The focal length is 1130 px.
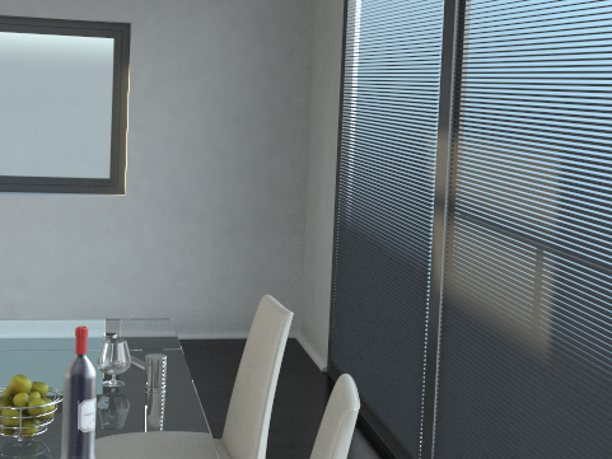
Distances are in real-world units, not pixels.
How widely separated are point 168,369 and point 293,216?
381 centimetres

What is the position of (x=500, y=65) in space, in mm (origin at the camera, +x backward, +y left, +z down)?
(-3979, -696, -587)

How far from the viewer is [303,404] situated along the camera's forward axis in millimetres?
5954

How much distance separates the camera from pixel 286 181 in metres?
7.38

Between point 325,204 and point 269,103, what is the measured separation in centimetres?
90

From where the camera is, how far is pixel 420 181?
15.8ft

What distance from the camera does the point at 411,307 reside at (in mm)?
4924

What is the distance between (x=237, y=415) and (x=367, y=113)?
2.56 m

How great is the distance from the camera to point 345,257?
6244mm

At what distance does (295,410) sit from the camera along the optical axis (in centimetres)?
586

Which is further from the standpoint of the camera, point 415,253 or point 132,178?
point 132,178

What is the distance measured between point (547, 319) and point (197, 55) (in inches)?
164

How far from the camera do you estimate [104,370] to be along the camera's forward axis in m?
3.43

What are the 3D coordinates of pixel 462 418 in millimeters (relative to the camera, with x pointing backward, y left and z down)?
(-4241, -588, 710)

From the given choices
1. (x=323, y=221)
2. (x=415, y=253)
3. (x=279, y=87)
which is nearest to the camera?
(x=415, y=253)

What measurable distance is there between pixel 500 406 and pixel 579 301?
757 mm

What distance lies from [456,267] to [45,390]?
74.6 inches

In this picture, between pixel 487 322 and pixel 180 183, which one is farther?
pixel 180 183

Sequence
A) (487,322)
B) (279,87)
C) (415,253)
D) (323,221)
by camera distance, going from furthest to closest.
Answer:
1. (279,87)
2. (323,221)
3. (415,253)
4. (487,322)

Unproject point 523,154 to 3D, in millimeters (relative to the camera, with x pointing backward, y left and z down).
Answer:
(-3757, -733, -252)

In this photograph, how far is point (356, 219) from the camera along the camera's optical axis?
5.99 m

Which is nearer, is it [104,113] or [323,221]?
[323,221]

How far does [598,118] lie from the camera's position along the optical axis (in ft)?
10.2
